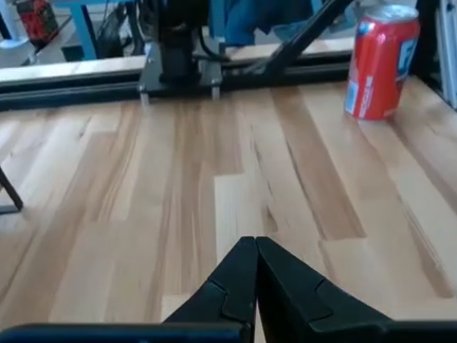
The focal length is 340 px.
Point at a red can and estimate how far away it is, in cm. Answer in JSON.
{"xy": [388, 26], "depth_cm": 35.7}
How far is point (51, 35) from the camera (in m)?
3.430
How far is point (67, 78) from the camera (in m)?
0.566
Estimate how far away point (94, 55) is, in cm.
152.0
